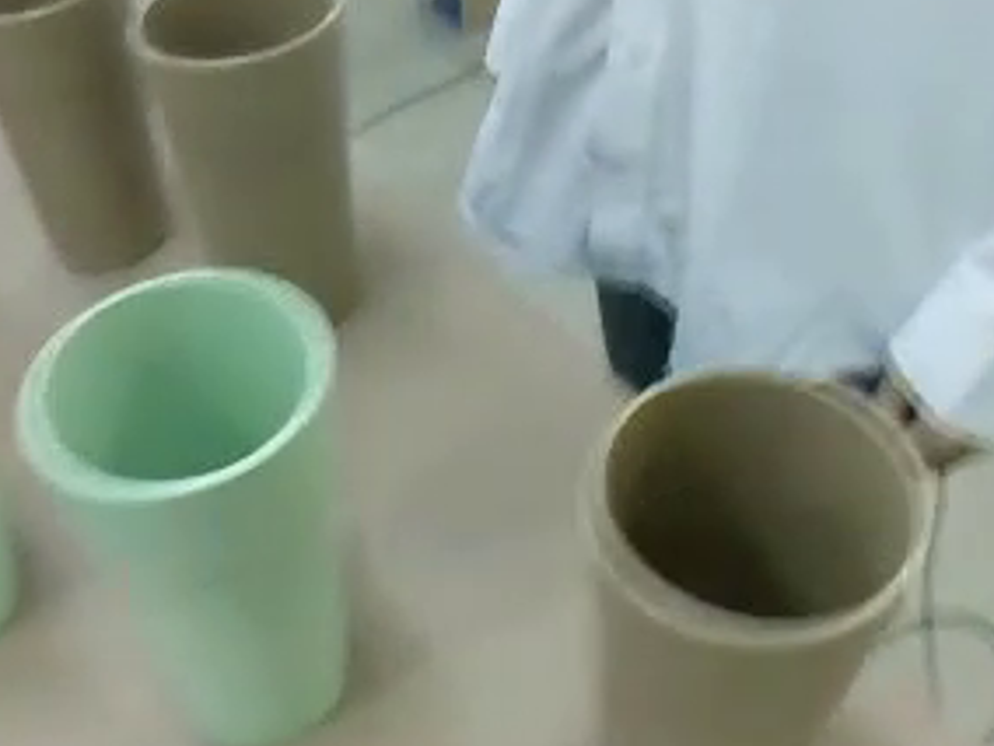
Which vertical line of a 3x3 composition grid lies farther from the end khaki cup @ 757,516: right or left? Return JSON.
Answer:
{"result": "left"}
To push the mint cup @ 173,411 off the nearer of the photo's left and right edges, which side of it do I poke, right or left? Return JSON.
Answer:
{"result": "right"}
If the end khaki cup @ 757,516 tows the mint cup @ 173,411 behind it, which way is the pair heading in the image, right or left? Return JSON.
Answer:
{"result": "right"}
